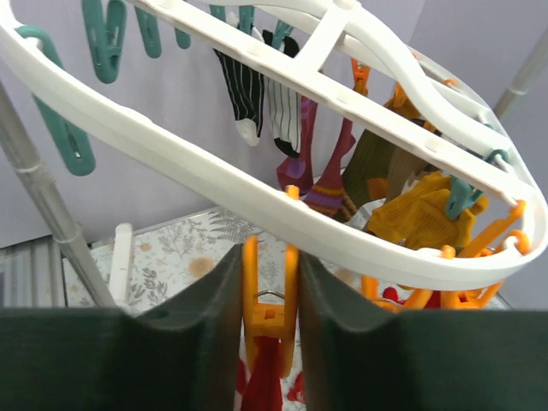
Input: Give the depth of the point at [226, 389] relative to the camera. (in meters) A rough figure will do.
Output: 0.08 m
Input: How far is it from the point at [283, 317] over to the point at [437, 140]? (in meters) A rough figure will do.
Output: 0.14 m
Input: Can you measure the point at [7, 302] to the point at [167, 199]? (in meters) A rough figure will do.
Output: 0.32 m
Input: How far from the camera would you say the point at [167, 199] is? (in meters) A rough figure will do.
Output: 0.68 m
